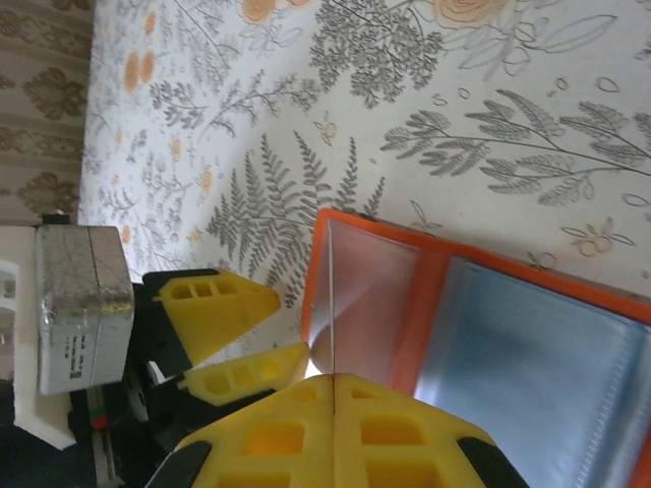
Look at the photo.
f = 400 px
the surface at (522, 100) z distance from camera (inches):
5.5
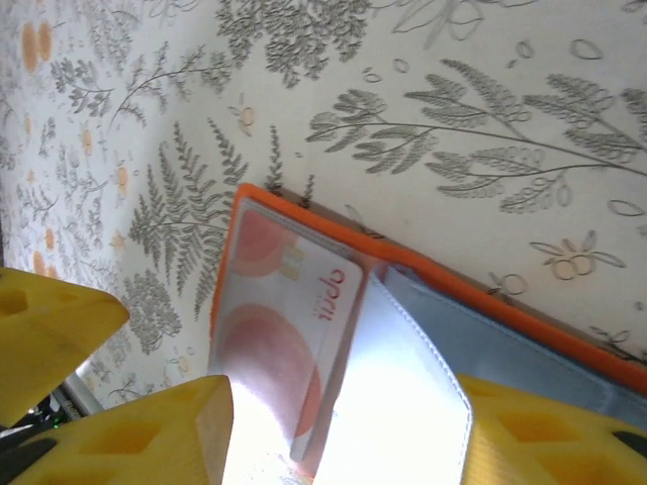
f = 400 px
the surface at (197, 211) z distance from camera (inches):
7.7
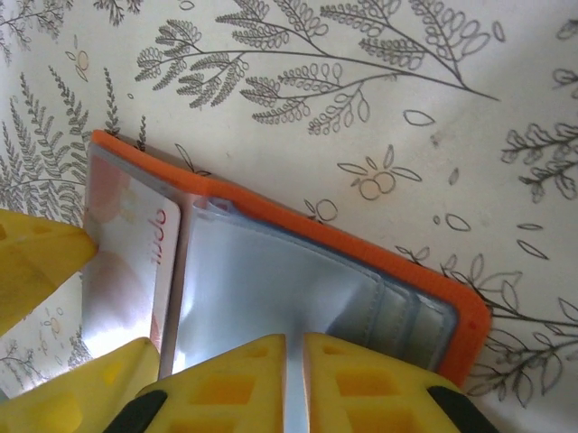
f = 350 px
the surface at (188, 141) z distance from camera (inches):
4.5
